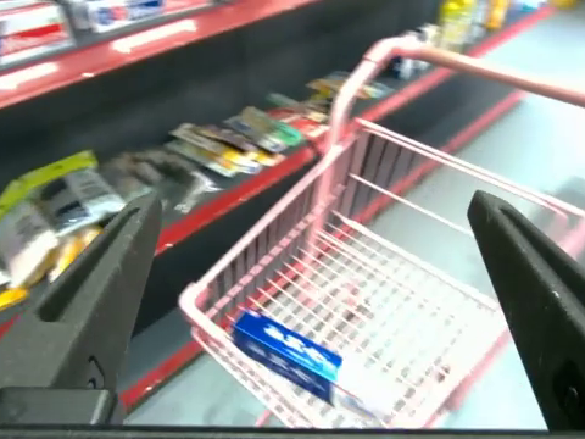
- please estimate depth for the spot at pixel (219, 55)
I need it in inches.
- 44.9in
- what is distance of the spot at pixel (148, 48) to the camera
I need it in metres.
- 0.665m
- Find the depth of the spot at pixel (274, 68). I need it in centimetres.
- 130.4cm
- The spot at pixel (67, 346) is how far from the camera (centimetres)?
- 7.2cm
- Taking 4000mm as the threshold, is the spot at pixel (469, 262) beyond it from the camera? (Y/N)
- N
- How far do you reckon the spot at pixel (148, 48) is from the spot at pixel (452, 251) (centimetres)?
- 124.4cm
